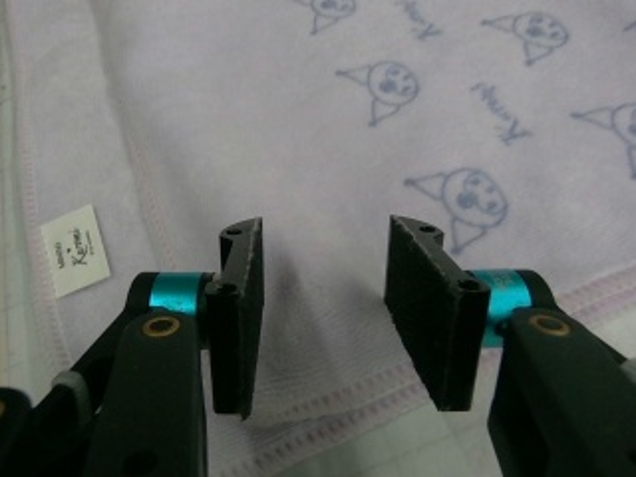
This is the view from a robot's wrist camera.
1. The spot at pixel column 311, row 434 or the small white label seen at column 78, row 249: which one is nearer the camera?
The spot at pixel column 311, row 434
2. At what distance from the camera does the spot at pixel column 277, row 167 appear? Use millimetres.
Approximately 175mm
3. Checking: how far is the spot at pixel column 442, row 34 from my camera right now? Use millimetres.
Approximately 201mm
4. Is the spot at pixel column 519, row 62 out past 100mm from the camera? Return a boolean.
True
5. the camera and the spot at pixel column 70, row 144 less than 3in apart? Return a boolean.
False
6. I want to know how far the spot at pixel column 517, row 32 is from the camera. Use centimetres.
Approximately 20cm
